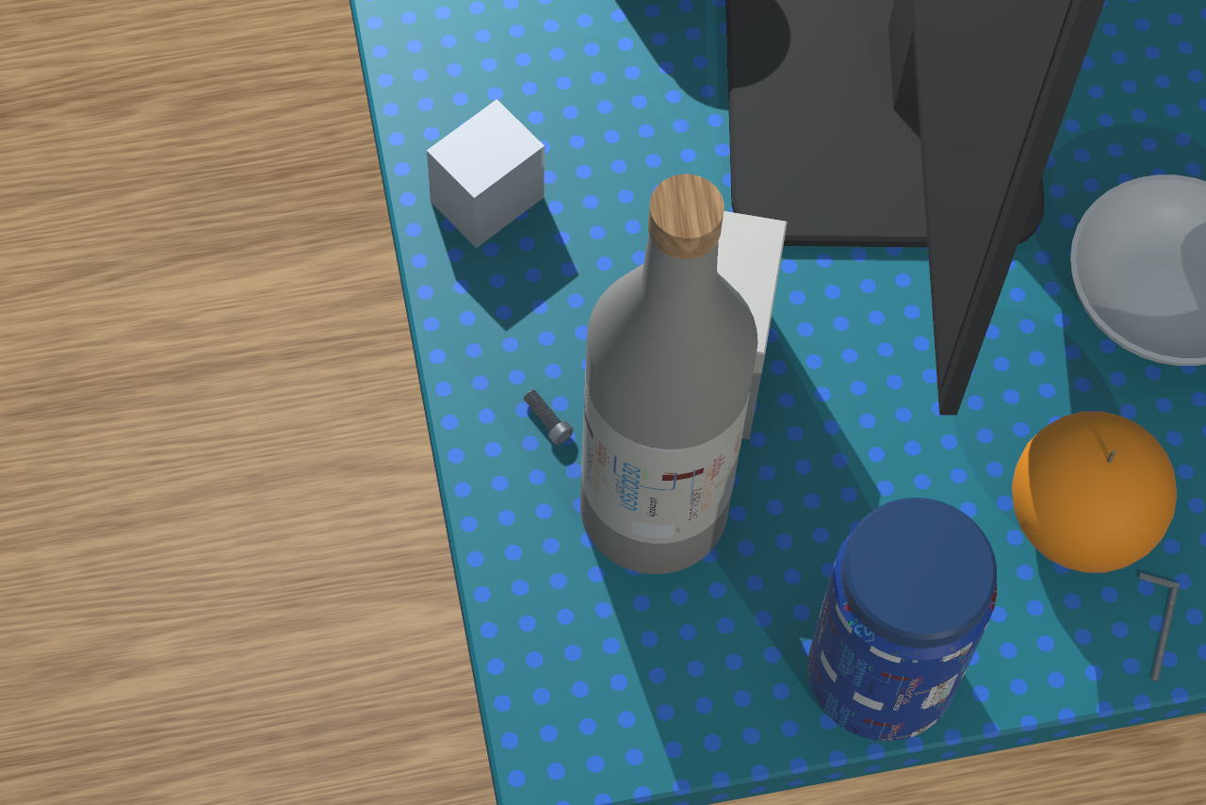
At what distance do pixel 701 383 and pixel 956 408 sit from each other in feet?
0.435

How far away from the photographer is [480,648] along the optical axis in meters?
1.219

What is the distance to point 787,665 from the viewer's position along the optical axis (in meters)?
1.220

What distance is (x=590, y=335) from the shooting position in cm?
108.5

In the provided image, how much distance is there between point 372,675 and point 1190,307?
96.8 cm

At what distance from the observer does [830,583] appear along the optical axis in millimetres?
1122

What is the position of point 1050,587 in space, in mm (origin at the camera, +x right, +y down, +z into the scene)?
(227, 94, 1241)

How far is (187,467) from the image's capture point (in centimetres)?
216.2

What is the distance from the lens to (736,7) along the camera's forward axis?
1380 millimetres

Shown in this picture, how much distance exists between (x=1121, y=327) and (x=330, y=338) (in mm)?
1060

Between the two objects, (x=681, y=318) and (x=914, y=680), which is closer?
(x=681, y=318)

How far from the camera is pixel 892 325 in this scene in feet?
4.281

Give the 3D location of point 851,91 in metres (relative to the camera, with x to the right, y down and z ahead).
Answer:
(0.138, -0.172, 1.357)

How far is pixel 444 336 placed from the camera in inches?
50.99

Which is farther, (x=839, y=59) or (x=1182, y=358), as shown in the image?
(x=839, y=59)

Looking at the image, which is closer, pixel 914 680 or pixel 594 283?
pixel 914 680

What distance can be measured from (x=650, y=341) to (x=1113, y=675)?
0.333m
